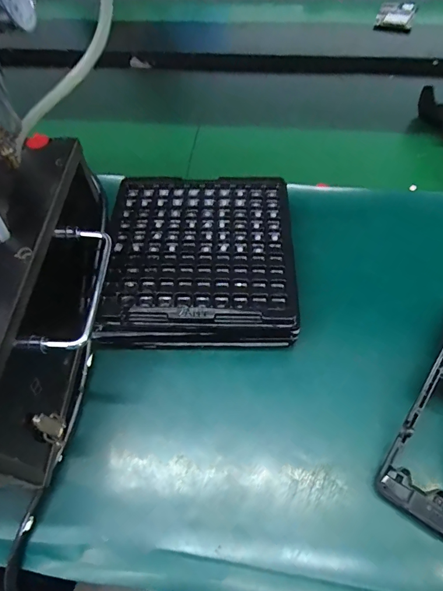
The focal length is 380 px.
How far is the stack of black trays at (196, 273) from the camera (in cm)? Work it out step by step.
Endpoints: (98, 305), (299, 305)
Physical size ~ 17.9 cm
Apparent size = 299 - 98 = 201 px
Distance from the camera = focal length * physical size / apparent size = 380 * 17.9 / 201 = 33.8 cm
